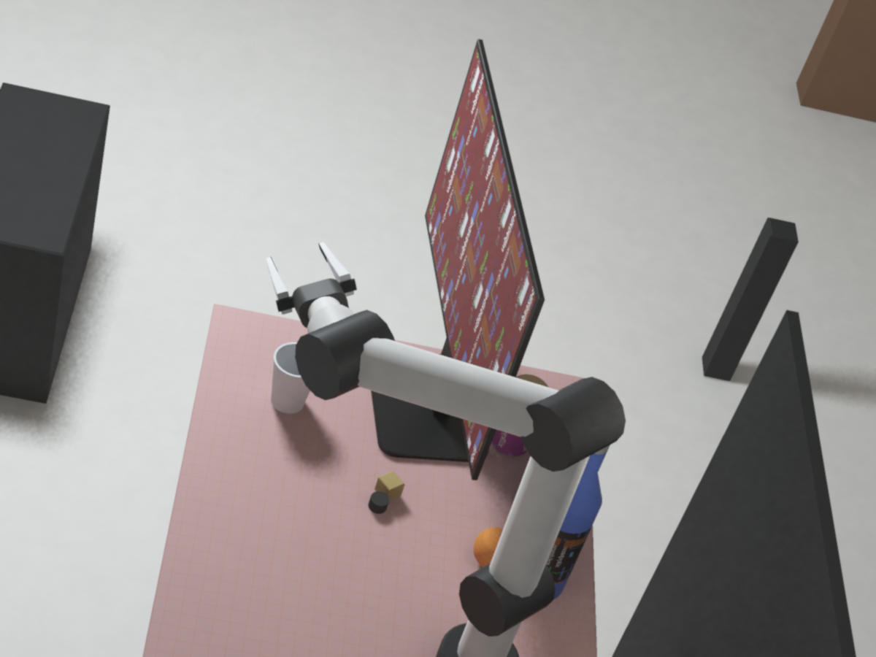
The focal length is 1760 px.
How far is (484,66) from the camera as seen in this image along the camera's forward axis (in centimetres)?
250.8

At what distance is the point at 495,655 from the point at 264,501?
1.365 ft

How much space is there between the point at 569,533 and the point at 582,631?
16.5 centimetres

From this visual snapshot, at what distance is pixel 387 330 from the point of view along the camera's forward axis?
2.094m

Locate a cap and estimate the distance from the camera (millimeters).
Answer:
(378, 502), 2499 millimeters

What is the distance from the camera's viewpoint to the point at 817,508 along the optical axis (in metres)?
2.420

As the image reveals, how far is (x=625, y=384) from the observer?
417.9 cm

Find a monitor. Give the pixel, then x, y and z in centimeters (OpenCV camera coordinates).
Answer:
(471, 275), at (4.8, -7.5, 247.5)

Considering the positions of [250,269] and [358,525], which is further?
[250,269]

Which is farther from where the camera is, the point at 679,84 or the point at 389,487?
the point at 679,84

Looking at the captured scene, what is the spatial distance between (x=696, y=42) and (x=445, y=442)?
9.997ft

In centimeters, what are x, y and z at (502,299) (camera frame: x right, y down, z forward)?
(8.5, -3.8, 231.7)

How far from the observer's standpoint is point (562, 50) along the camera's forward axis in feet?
16.970

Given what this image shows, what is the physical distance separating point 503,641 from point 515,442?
436 mm

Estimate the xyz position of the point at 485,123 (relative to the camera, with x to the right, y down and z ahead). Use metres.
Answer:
(0.067, -0.289, 2.471)

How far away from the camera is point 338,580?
2.403 m

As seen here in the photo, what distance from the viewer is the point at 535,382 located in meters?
2.598

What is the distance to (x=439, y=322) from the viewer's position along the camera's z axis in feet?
13.724
